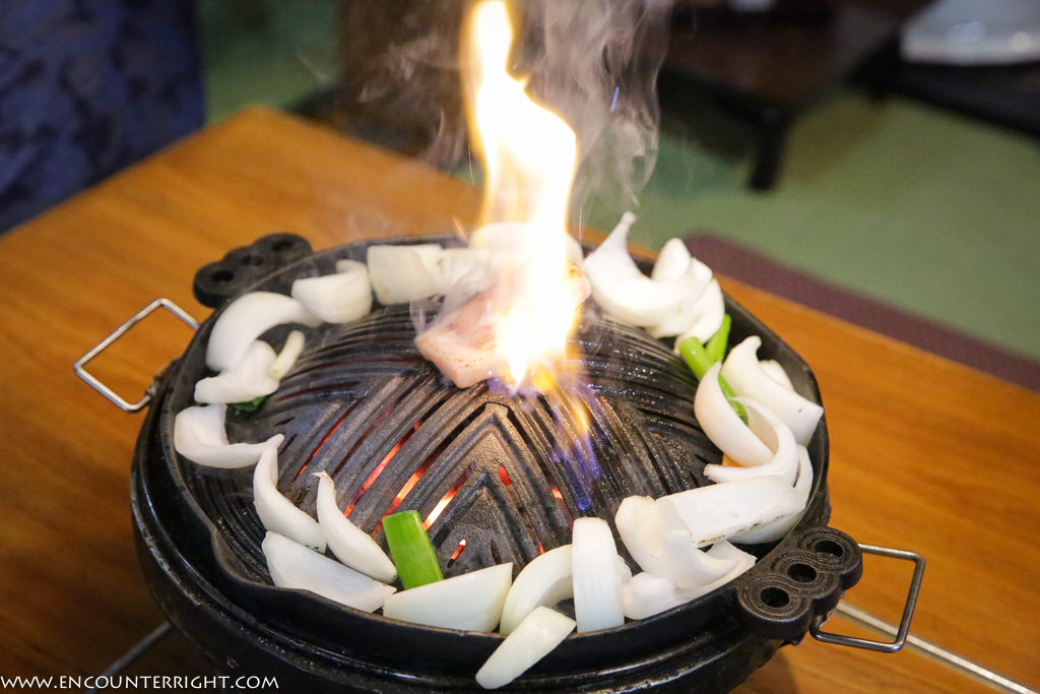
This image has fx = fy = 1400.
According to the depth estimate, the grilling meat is 522 millimetres from the camera.
